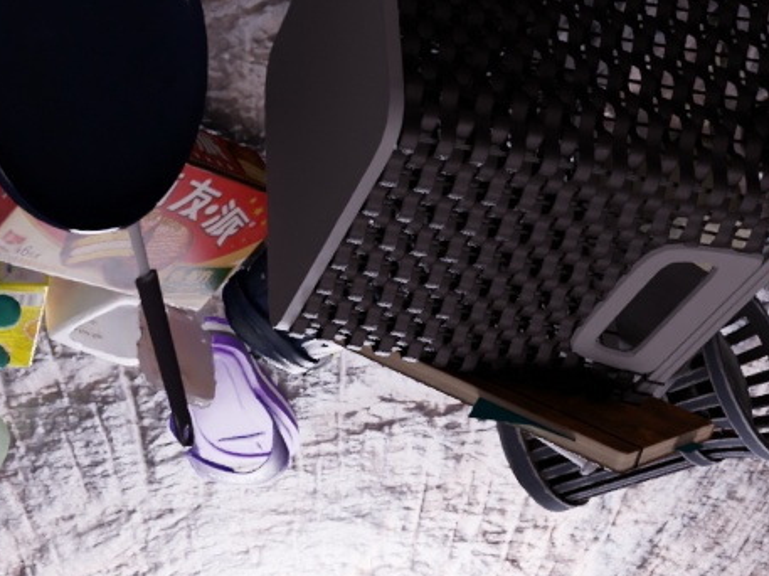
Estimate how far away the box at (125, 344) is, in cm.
121.6
